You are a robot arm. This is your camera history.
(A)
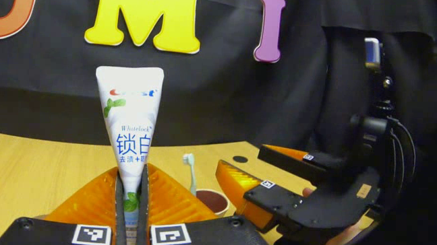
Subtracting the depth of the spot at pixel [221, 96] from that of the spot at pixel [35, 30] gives -0.363 m.
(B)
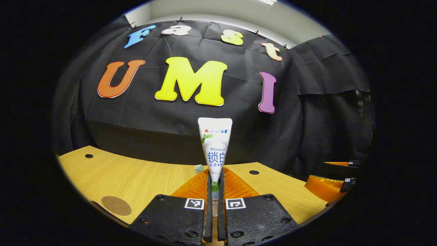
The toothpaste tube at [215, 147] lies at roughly 0.129 m from the camera.
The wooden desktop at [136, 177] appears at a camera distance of 0.269 m.
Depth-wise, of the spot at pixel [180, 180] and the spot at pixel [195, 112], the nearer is the spot at pixel [180, 180].
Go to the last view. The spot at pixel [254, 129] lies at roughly 0.592 m from the camera.
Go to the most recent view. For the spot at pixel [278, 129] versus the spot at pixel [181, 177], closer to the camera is the spot at pixel [181, 177].
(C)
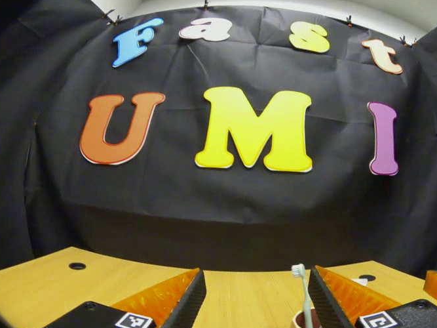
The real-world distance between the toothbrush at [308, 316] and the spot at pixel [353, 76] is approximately 0.853 m.
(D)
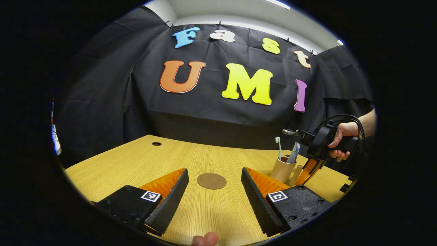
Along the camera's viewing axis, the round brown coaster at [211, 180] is 0.285 m out.
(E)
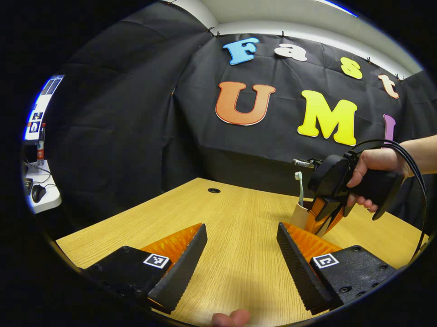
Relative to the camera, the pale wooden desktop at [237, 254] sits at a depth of 0.218 m.
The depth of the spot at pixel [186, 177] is 0.748 m.
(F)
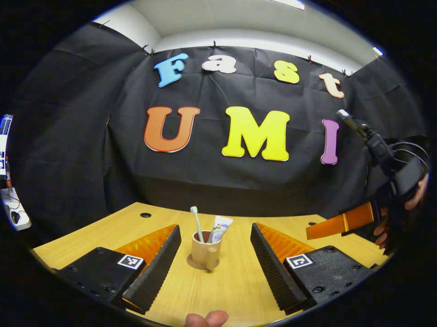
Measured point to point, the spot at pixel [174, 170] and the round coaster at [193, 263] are 0.489 m apart.
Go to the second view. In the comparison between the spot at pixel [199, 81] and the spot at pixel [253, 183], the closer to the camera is the spot at pixel [253, 183].
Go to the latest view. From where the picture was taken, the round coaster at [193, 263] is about 0.296 m away.
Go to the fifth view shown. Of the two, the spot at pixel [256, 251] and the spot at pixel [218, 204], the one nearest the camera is the spot at pixel [256, 251].
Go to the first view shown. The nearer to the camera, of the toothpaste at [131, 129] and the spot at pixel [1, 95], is the toothpaste at [131, 129].
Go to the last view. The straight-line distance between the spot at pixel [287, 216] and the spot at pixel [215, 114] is 0.753 m.
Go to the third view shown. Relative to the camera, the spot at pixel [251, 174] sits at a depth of 0.575 m.
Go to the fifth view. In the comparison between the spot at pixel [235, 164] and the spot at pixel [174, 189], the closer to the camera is the spot at pixel [174, 189].
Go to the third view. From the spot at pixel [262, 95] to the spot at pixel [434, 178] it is 0.769 m.
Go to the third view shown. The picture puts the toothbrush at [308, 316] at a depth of 0.172 m.
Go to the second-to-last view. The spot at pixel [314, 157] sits 0.574 m from the camera.
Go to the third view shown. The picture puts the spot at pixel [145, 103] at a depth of 0.642 m.
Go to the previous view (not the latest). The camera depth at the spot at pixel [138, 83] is 0.480 m.
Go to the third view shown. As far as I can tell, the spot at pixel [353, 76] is 0.618 m from the camera.
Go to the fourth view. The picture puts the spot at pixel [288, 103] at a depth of 0.646 m.
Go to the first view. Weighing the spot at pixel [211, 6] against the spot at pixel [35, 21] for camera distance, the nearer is the spot at pixel [35, 21].
